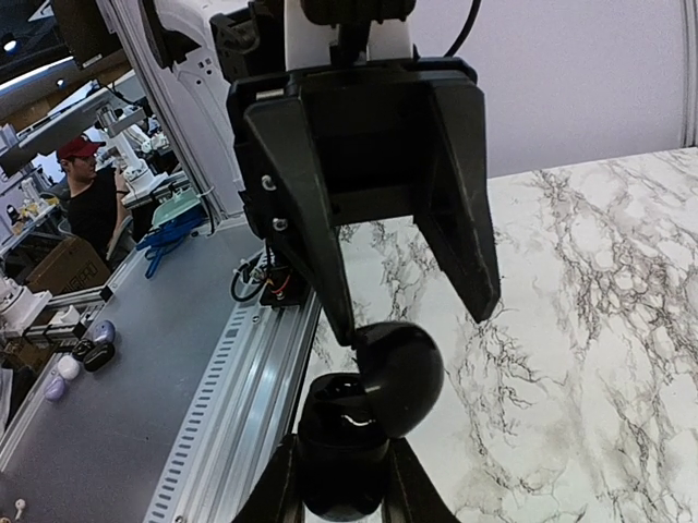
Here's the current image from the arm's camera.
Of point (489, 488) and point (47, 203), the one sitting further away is point (47, 203).
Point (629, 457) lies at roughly 204 mm from the camera.
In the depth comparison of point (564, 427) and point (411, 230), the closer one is point (564, 427).
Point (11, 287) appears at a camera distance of 701 mm.
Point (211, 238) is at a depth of 752 mm.
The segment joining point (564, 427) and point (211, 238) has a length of 700 mm.
